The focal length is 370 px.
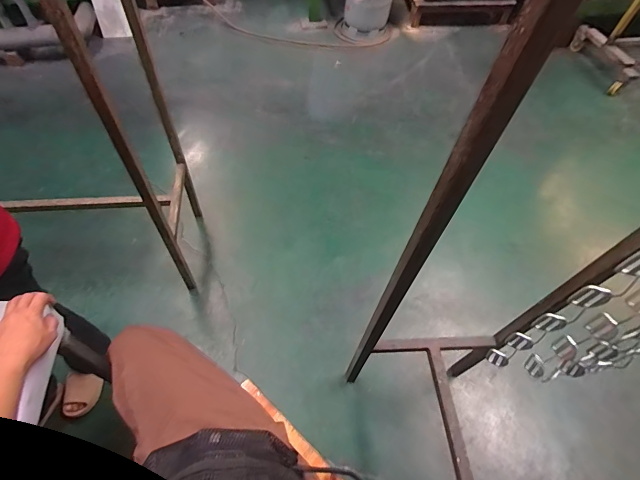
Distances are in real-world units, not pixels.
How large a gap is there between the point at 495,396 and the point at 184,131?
6.105ft

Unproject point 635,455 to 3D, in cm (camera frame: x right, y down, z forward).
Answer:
(101.4, 69.8, 129.3)

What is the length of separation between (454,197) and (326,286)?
108.2 centimetres

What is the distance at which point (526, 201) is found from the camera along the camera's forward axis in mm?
1931

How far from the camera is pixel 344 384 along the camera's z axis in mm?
1285

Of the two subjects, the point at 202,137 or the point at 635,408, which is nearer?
the point at 635,408

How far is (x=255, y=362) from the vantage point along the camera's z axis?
127.7cm

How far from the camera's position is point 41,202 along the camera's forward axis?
3.877 ft

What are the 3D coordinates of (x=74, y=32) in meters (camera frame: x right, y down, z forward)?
(-0.430, -0.362, 0.605)

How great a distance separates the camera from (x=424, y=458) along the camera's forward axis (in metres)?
1.19

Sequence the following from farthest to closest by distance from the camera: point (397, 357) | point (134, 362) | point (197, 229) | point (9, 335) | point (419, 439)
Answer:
point (197, 229), point (397, 357), point (419, 439), point (134, 362), point (9, 335)

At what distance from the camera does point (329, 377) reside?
126.5 centimetres

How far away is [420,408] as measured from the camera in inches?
49.69

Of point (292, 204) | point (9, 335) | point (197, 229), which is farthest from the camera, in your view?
point (292, 204)

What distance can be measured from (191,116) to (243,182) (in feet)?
1.92

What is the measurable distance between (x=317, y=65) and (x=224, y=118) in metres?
0.76

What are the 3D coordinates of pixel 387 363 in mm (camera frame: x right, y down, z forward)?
(233, 439, 1331)

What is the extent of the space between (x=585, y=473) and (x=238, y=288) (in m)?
1.27

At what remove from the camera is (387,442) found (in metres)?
1.23

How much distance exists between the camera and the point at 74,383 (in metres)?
1.10

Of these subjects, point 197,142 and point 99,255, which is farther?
point 197,142

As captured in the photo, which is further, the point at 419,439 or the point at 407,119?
the point at 407,119

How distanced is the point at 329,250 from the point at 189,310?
2.081 ft
